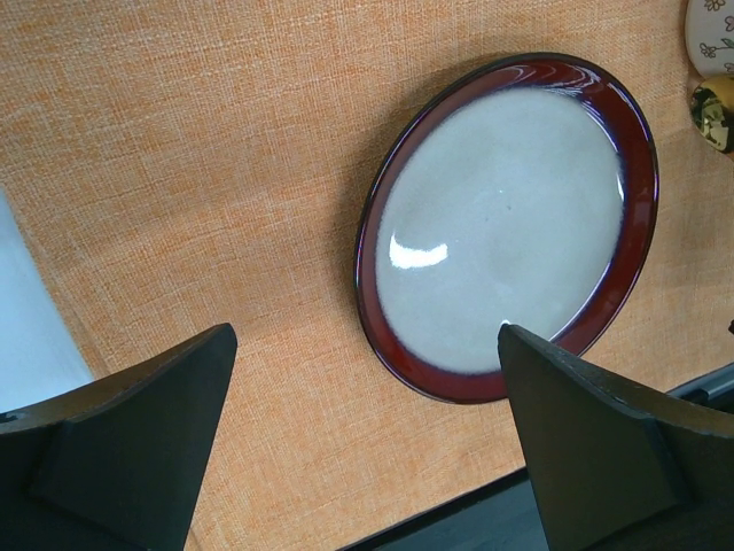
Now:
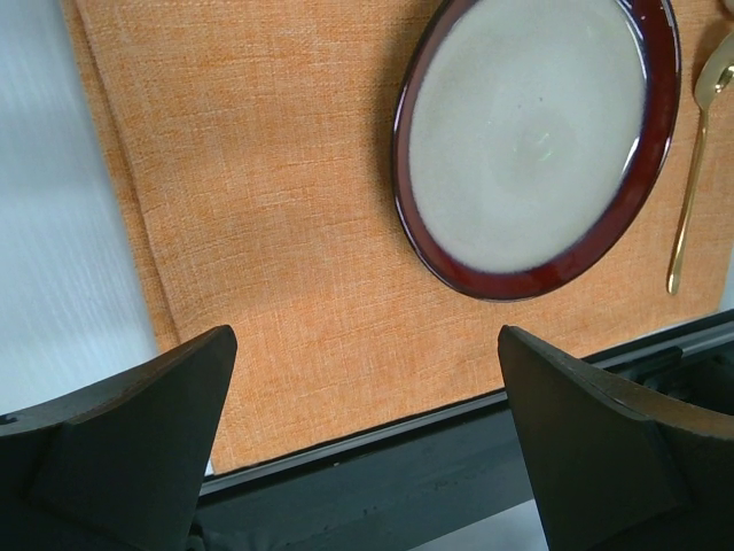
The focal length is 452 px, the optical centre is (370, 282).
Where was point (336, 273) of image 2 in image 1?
[323, 400]
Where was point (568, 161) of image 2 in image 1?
[547, 255]
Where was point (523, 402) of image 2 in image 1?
on the gripper
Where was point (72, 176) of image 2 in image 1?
[58, 365]
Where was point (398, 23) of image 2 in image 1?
[349, 170]
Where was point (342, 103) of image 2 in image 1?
[304, 253]
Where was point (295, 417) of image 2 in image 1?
[301, 534]
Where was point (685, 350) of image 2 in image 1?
[709, 393]
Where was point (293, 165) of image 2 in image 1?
[264, 316]
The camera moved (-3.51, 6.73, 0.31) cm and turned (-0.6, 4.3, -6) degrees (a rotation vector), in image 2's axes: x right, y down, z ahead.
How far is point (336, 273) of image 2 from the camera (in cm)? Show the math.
Match in image 1: (323, 400)
Lens distortion: small
With the camera's turn undone = (323, 400) rotated by (0.6, -4.3, 6) degrees = (277, 389)
Disparity in y = 389 - 273 = 116 px
Pixels from centre = 389 - 282 = 107 px
Depth = (focal length * move down - pixels from centre * move ahead) / disparity = (452 * 6.73 - 107 * 0.31) / 116 = (3041.96 - 33.17) / 116 = 3008.79 / 116 = 25.9 cm
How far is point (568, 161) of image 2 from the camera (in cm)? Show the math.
Match in image 1: (547, 255)
Lens distortion: small
With the camera's turn undone = (547, 255) rotated by (0.6, -4.3, 6) degrees = (511, 267)
Disparity in y = 267 - 161 = 106 px
Pixels from centre = 267 - 282 = -15 px
Depth = (focal length * move down - pixels from centre * move ahead) / disparity = (452 * 6.73 - (-15) * 0.31) / 106 = (3041.96 - (-4.65)) / 106 = 3046.61 / 106 = 28.7 cm
